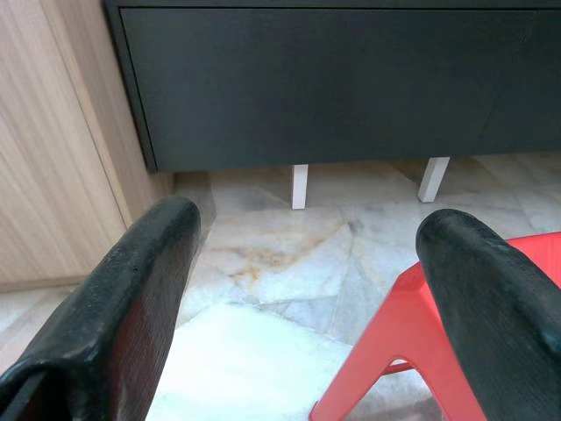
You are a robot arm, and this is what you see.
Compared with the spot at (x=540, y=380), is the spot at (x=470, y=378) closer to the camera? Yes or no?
No
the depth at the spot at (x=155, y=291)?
7.1 centimetres
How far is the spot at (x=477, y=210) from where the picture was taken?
108.6 centimetres
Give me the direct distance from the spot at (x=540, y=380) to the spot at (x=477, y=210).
116.7 centimetres
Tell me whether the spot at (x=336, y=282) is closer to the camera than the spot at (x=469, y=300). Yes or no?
No
